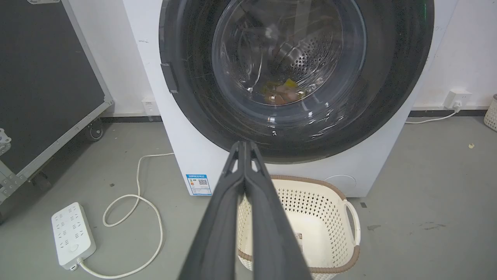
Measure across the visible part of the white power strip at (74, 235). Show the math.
Physical span ≈ 11.1 cm
Edges: (55, 243), (90, 230)
Span in the image = √((90 − 55)² + (243 − 230)²) = 37 px
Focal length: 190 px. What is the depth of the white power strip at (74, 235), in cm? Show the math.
Distance = focal length × physical span / span in the image = 190 × 11.1 / 37 = 57.0 cm
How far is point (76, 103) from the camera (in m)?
0.865
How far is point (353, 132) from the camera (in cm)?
42.2
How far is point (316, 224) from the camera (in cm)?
58.9
